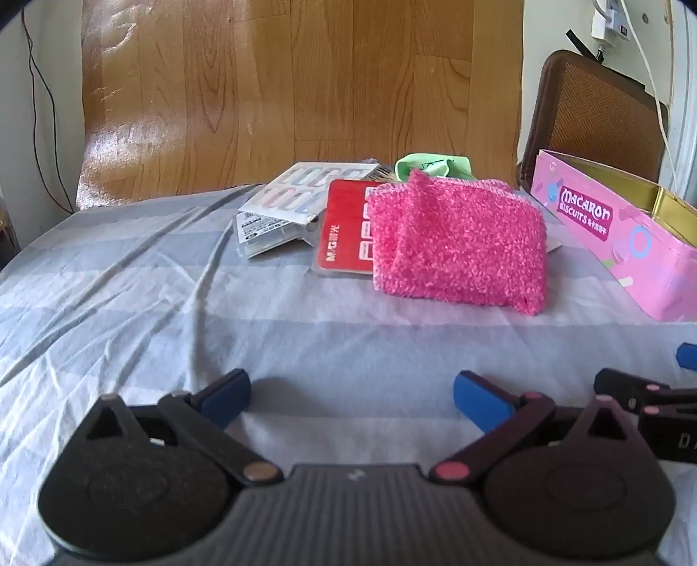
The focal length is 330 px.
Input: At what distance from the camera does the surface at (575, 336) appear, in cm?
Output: Roughly 17.7 cm from the viewpoint.
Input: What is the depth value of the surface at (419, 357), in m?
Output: Depth: 0.168 m.
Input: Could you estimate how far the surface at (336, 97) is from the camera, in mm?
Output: It's roughly 412 mm from the lens.
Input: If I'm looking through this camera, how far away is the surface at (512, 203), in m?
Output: About 0.175 m.
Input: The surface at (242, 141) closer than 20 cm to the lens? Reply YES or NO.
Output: NO.
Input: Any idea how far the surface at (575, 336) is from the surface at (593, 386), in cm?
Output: They're about 4.3 cm apart.
